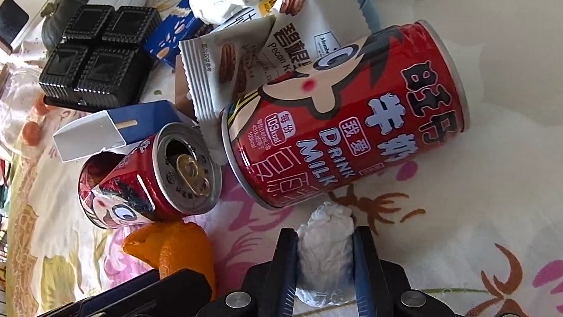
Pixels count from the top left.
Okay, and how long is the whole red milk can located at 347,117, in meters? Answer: 0.084 m.
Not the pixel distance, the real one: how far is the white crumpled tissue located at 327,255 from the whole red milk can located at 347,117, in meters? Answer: 0.045 m.
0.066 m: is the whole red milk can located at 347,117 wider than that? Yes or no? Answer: No.
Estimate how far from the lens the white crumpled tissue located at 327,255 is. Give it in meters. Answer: 0.095 m.
